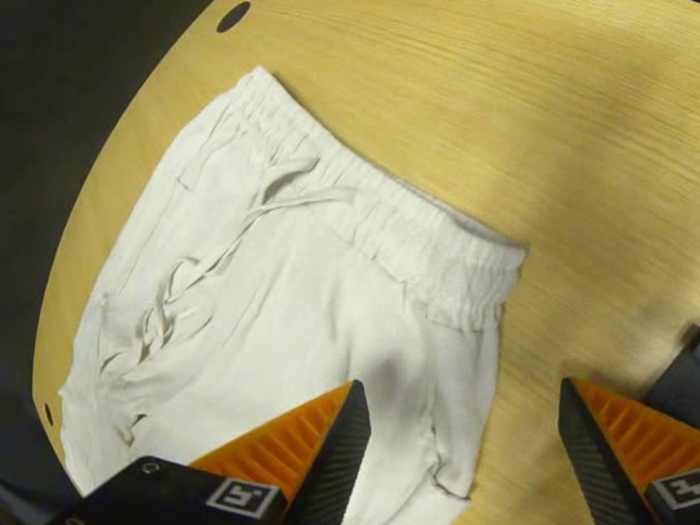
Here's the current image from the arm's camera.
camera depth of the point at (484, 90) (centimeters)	19.8
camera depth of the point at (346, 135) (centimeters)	24.5
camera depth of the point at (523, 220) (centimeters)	17.4
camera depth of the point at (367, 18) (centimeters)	26.6
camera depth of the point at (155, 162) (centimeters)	39.4
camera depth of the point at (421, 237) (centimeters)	19.4
